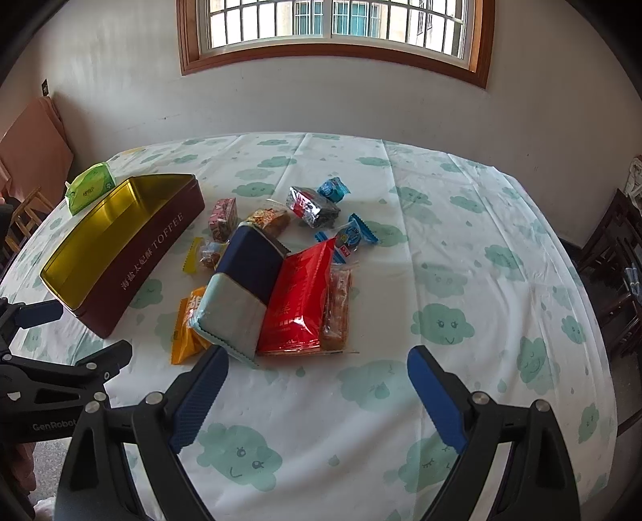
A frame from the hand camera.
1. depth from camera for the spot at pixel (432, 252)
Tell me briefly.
Depth: 265mm.
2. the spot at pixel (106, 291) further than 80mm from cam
yes
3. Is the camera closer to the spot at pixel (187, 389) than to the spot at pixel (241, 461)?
yes
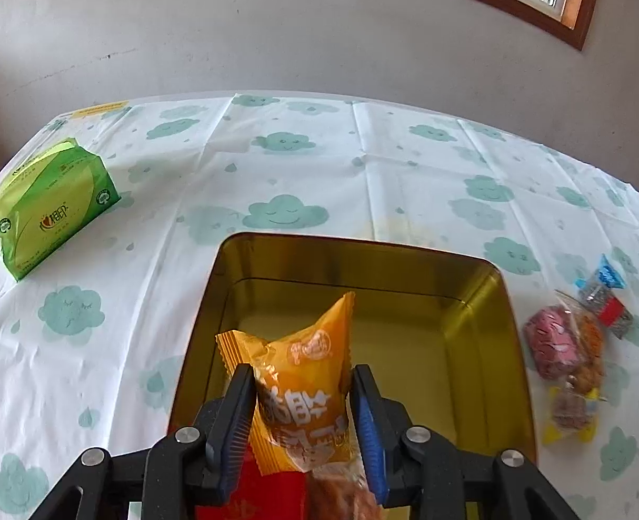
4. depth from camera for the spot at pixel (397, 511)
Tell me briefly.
Depth: 136mm.
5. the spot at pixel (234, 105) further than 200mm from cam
yes
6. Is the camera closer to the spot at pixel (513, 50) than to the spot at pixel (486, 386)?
no
